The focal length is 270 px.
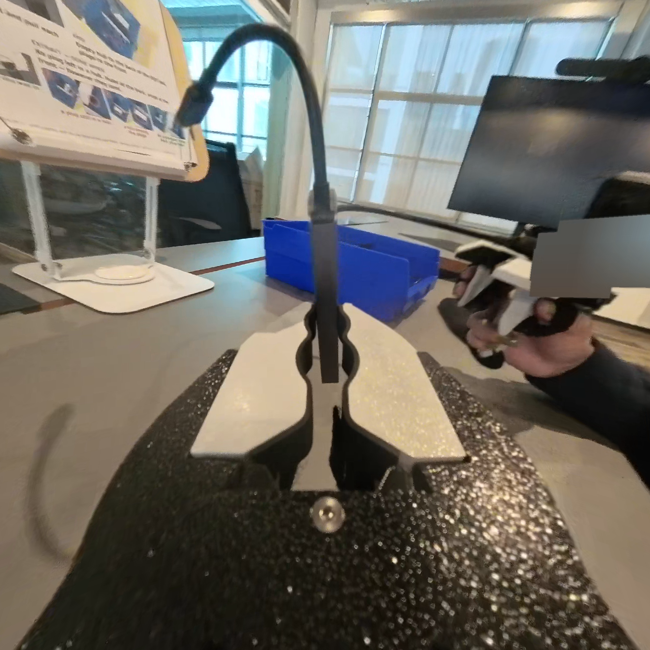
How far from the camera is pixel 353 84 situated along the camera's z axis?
3668 millimetres

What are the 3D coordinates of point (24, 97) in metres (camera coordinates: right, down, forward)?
(-0.291, -0.220, 0.264)

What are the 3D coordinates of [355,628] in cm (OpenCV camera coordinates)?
(0.4, 4.2, 3.8)

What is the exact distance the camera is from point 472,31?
3063 mm

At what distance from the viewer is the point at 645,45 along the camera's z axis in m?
2.437

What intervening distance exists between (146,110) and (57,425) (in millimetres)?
410

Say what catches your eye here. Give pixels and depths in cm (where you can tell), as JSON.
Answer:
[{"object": "dark monitor", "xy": [562, 151], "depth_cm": 208.4}, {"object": "clear stand", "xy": [37, 220]}, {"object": "blue bin", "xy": [369, 274], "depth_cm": 41.3}, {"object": "free plug", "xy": [195, 105], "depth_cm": 10.1}, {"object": "slim dark grey USB hub", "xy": [325, 281], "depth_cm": 11.3}]

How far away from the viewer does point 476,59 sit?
10.242 feet

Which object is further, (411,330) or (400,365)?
(411,330)

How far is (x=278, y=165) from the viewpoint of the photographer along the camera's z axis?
4.077 meters

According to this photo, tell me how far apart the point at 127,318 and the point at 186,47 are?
608.0 cm

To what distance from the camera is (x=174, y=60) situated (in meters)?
0.410

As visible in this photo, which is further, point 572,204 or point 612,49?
point 612,49

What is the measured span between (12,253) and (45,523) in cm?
322.7

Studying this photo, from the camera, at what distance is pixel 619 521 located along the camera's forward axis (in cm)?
18.7

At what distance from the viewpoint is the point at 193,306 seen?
36.9 cm

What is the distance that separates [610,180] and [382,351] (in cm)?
27.7

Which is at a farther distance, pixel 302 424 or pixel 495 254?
pixel 495 254
